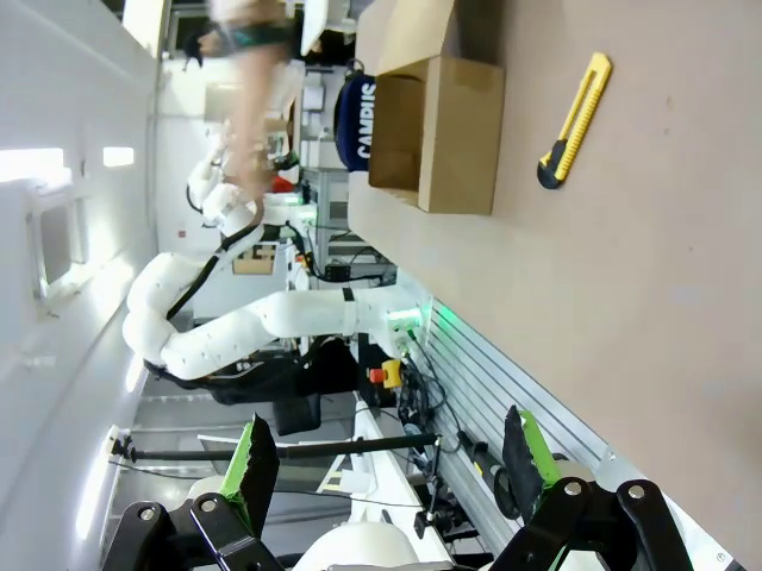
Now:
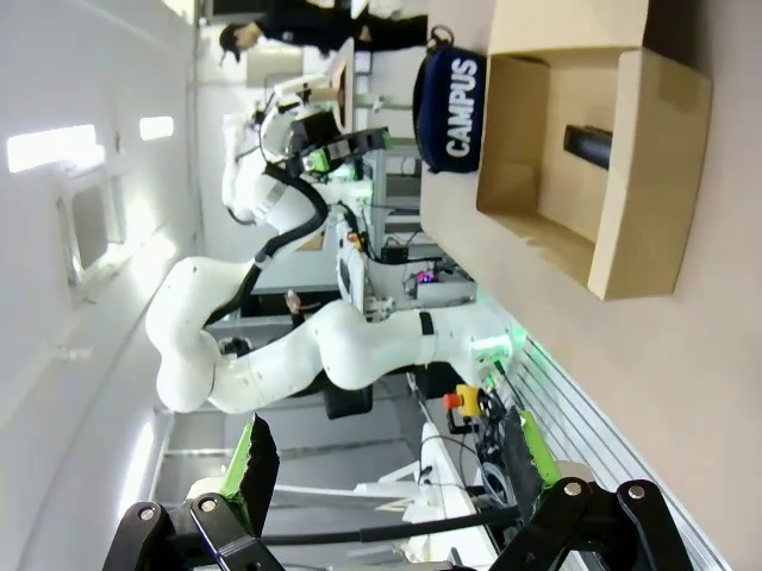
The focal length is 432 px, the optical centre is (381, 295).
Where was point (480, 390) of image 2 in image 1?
[401, 363]
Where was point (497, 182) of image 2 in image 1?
[384, 166]
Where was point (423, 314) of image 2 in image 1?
[345, 289]
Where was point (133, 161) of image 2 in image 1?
[97, 185]
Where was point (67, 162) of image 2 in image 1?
[37, 180]
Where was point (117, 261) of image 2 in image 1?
[79, 280]
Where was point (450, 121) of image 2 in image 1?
[361, 131]
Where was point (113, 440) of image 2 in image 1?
[72, 453]
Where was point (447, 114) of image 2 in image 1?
[358, 126]
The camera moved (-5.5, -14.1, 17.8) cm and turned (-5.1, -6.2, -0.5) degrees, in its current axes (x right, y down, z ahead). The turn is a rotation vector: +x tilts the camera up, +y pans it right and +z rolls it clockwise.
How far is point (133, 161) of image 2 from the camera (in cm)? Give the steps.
In image 1: (97, 185)
Lens distortion: too large to triangulate
Estimated depth ≈ 323.1 cm
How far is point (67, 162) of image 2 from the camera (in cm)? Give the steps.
In image 1: (37, 180)
Lens distortion: too large to triangulate
Estimated depth ≈ 210.2 cm
